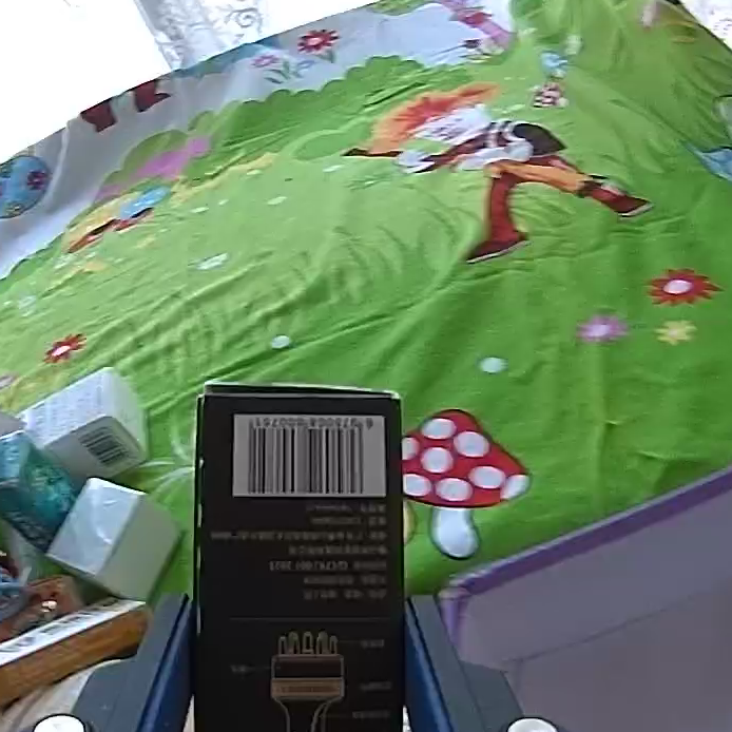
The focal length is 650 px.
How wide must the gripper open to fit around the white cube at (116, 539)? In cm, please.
5.0 cm

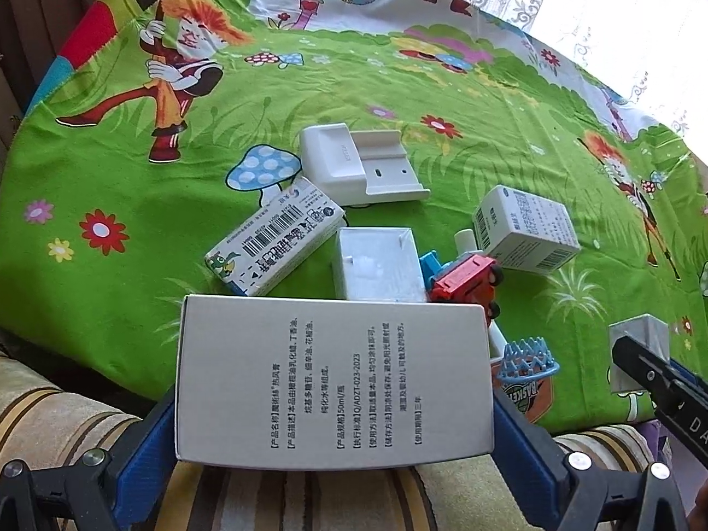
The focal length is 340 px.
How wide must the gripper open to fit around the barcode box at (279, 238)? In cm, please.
3.6 cm

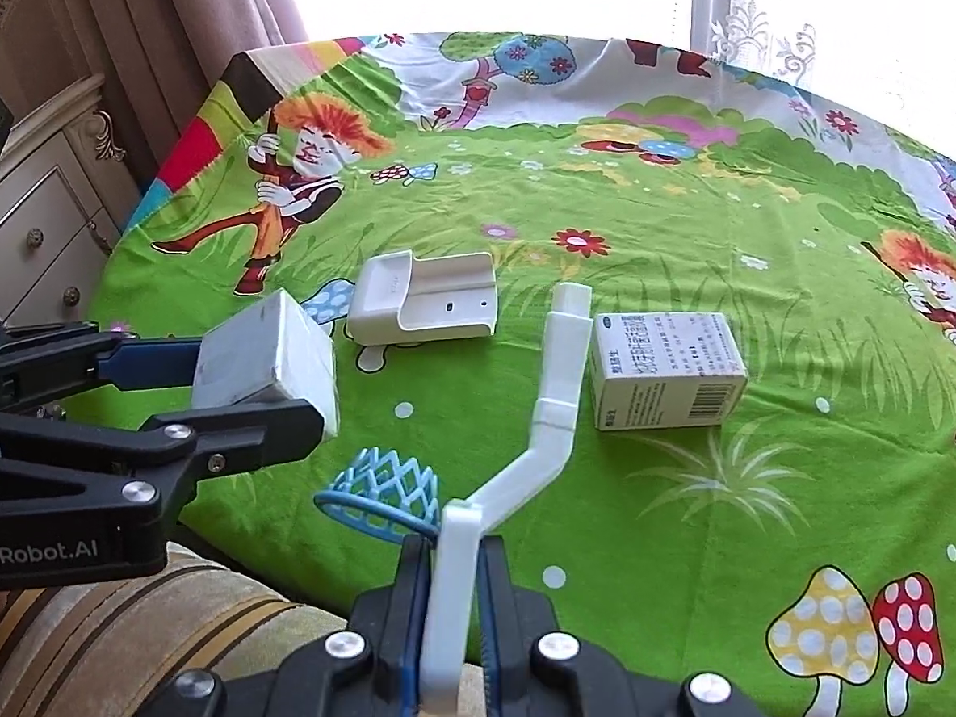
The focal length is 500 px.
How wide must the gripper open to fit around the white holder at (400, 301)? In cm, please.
8.7 cm

